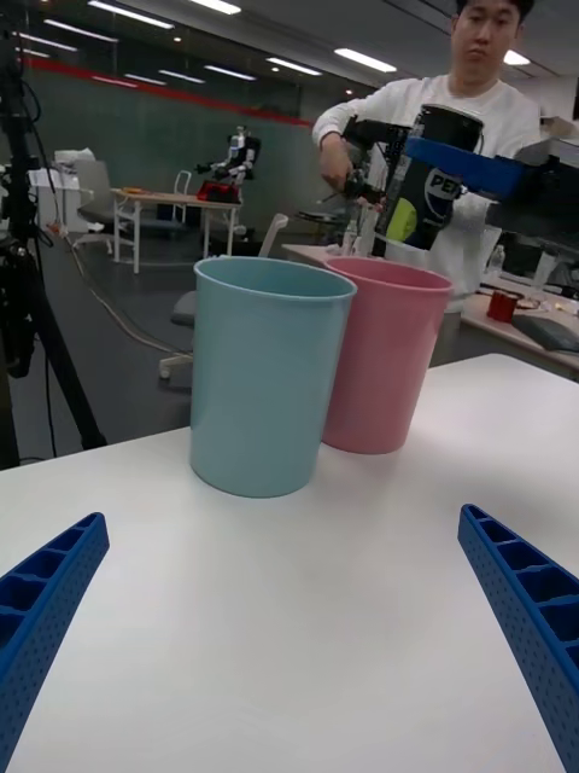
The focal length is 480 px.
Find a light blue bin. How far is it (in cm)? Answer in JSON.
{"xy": [265, 355], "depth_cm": 38.6}
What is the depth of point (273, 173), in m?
5.55
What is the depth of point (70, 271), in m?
4.04
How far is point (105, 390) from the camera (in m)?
2.26
